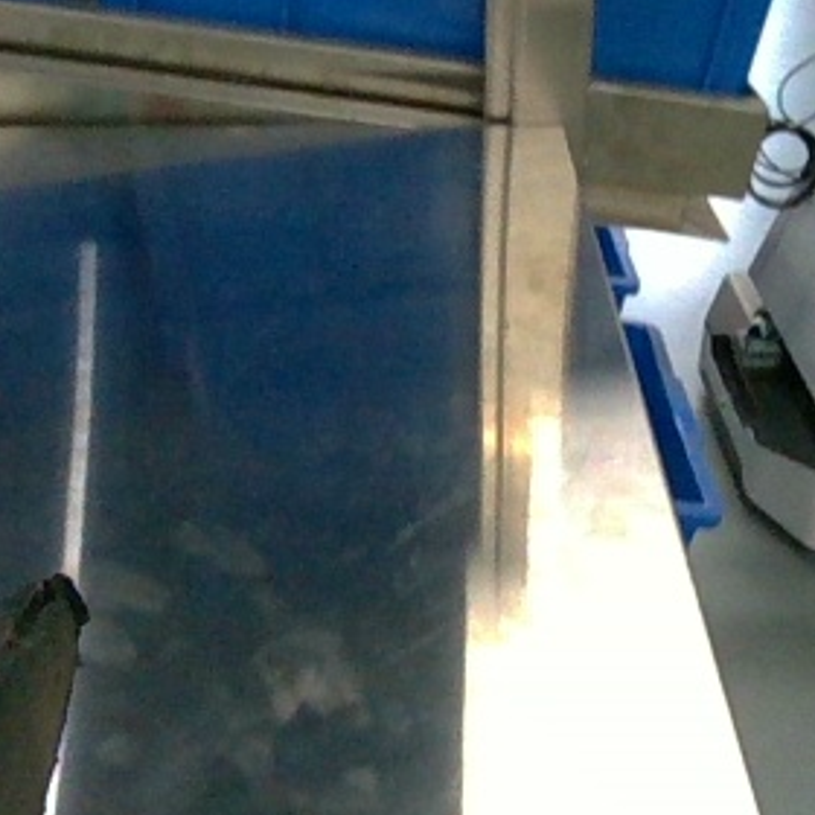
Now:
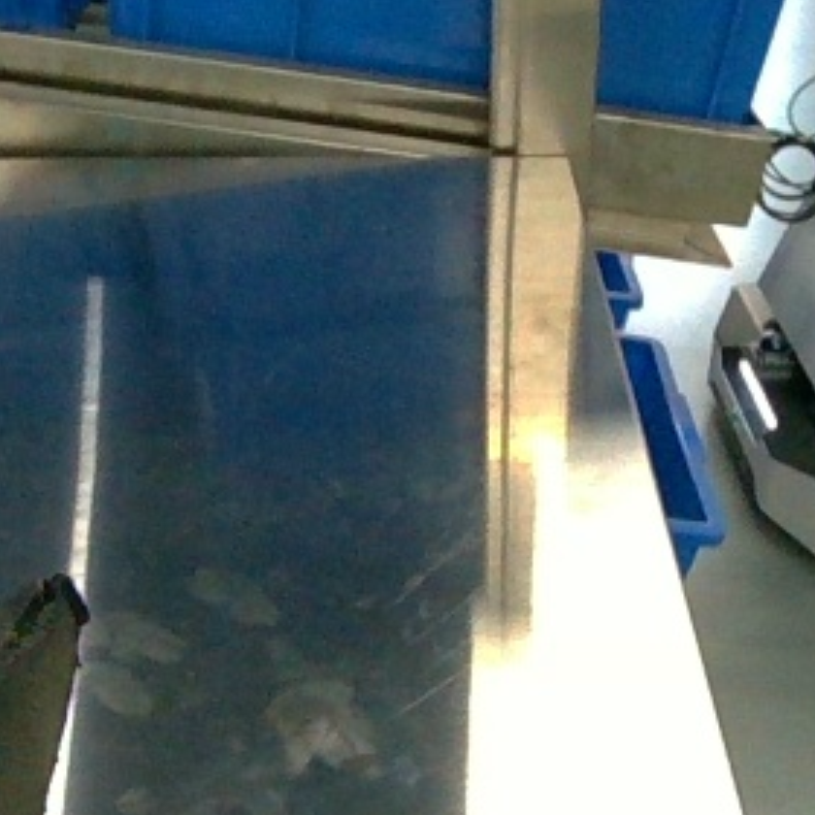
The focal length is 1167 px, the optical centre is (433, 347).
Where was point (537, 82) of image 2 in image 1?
[531, 51]
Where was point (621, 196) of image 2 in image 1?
[617, 169]
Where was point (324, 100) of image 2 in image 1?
[315, 71]
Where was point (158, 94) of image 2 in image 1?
[147, 64]
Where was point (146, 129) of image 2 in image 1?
[136, 98]
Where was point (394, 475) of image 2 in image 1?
[386, 433]
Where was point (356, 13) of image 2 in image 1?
out of view
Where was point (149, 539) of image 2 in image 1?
[139, 495]
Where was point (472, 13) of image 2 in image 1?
out of view
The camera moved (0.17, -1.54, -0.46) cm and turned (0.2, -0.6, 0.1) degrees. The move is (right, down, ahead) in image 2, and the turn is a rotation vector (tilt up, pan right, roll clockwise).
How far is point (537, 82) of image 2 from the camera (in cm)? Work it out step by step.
In image 1: (531, 51)
Lens distortion: small
With the camera's turn undone = (531, 51) rotated by (-0.2, 0.6, -0.1) degrees = (543, 55)
Shift in y = 55 - 82 = -27 px
Pixels from centre = 55 - 347 = -292 px
Depth = (focal length × move down - pixels from centre × move ahead) / shift = (1167 × (-1.54) - (-292) × (-0.46)) / (-27) = (-1797.18 - 134.32) / (-27) = -1931.5 / (-27) = 71.5 cm
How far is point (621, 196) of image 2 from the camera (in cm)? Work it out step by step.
In image 1: (617, 169)
Lens distortion: small
With the camera's turn undone = (617, 169) rotated by (-0.2, 0.6, -0.1) degrees = (629, 173)
Shift in y = 173 - 196 = -23 px
Pixels from centre = 173 - 347 = -174 px
Depth = (focal length × move down - pixels from centre × move ahead) / shift = (1167 × (-1.54) - (-174) × (-0.46)) / (-23) = (-1797.18 - 80.04) / (-23) = -1877.22 / (-23) = 81.6 cm
